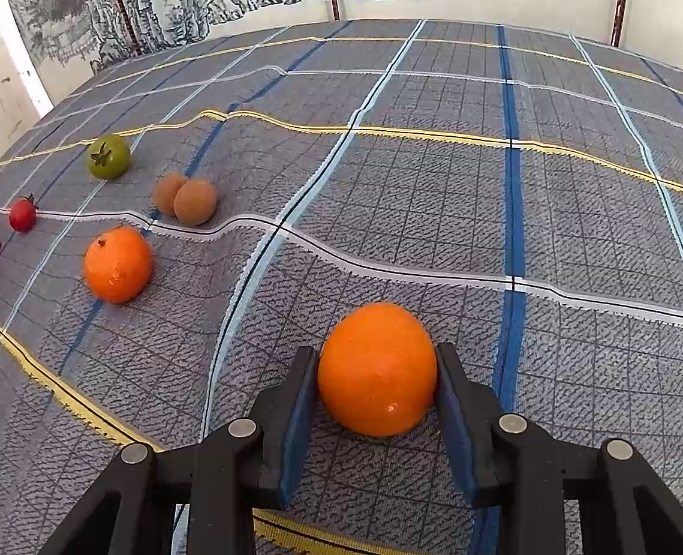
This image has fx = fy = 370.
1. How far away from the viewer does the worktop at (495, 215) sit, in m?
That's 0.165 meters.
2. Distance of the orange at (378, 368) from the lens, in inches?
3.9 inches.
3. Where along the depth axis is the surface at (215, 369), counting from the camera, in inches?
Looks like 5.3 inches.
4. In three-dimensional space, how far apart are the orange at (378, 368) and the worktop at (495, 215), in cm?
It's about 10.7 centimeters.
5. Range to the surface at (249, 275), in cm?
Its depth is about 14.3 centimeters.
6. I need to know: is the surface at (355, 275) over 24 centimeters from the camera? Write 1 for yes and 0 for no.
0
